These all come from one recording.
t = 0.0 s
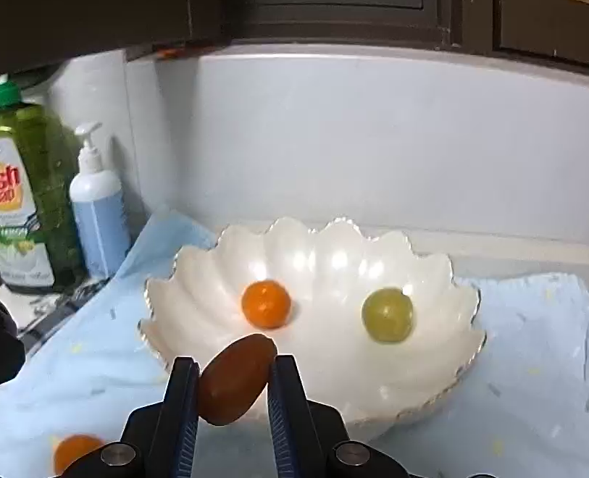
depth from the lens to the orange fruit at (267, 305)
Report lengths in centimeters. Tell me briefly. The orange fruit at (267, 305) sits about 40.4 centimeters away.
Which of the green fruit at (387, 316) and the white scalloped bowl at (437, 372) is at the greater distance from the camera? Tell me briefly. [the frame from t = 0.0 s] Probably the green fruit.
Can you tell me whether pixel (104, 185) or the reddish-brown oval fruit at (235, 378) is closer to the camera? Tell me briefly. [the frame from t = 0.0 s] The reddish-brown oval fruit at (235, 378) is closest.
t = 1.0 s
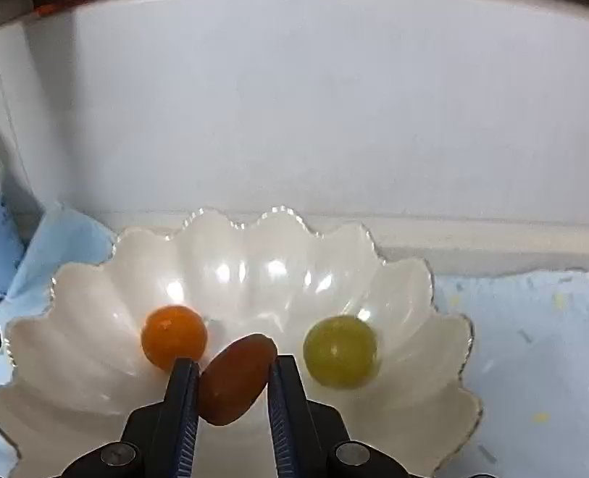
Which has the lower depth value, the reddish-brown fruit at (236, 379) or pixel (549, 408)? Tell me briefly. The reddish-brown fruit at (236, 379).
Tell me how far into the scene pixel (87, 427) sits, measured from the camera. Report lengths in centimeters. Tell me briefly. Close to 24.4 centimeters.
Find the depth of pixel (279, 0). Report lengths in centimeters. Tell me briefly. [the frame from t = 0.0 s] Approximately 53.0 centimeters.
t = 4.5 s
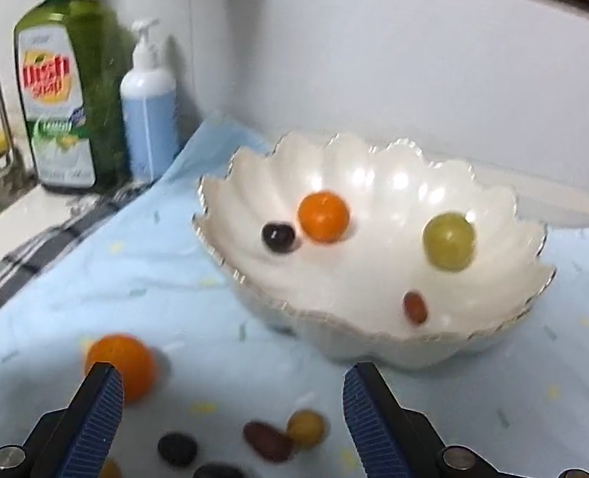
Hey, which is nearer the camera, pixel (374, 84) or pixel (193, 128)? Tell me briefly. It looks like pixel (374, 84) is nearer.
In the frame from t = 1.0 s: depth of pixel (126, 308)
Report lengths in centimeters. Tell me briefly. Roughly 32.3 centimeters from the viewpoint.
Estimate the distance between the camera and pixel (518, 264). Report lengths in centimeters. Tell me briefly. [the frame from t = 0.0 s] It's 47.9 centimeters away.
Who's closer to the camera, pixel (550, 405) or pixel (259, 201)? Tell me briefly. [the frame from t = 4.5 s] Pixel (550, 405) is closer.
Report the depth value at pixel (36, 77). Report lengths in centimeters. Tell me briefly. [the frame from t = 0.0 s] I'd estimate 45.1 centimeters.
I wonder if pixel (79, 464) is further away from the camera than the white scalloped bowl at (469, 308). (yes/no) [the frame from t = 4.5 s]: no
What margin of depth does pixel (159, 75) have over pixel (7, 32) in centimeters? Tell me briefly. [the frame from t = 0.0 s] 23.3 centimeters more distance.
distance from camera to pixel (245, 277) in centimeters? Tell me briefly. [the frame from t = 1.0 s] Pixel (245, 277) sits about 35.3 centimeters away.
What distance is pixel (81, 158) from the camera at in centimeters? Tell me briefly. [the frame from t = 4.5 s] I'd say 43.3 centimeters.
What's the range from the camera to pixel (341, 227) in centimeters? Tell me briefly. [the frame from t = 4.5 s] Close to 38.9 centimeters.
